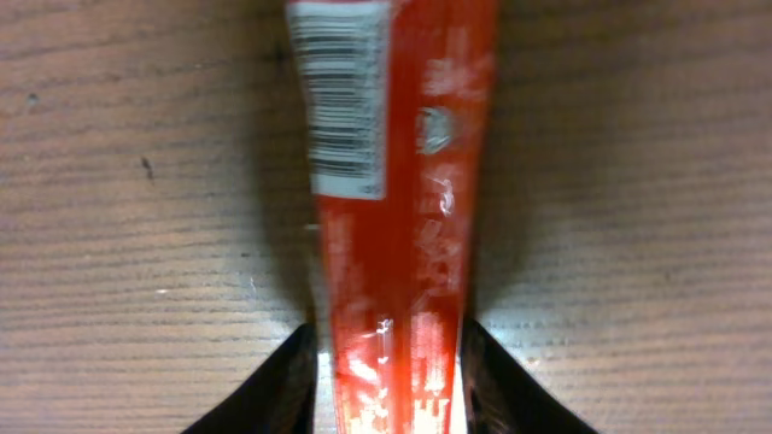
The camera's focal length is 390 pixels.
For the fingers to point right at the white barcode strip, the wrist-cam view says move up.
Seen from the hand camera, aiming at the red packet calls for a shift up.
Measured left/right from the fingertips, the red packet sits 2 mm right.
